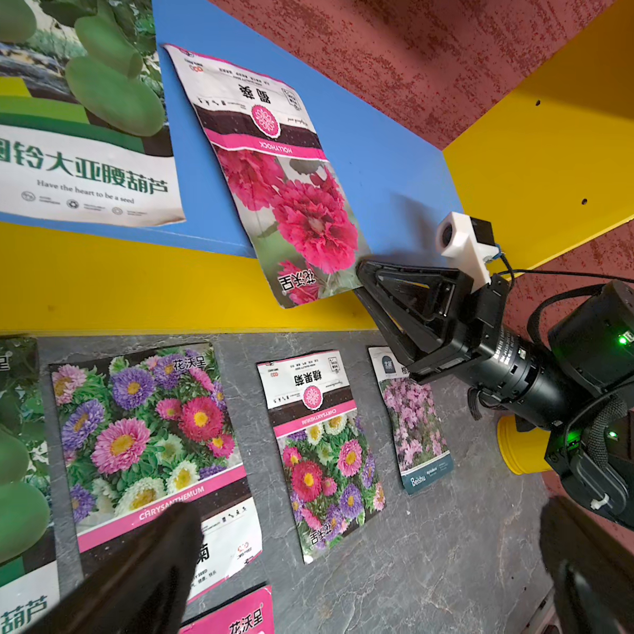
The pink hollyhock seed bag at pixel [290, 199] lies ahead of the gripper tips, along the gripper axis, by 19.1cm.
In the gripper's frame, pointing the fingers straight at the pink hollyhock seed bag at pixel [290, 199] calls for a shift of 5.4cm to the left and 4.3cm up.
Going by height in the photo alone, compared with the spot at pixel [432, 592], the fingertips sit higher.
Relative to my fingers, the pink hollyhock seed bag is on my left.
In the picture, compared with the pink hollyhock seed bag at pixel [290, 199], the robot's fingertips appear lower.
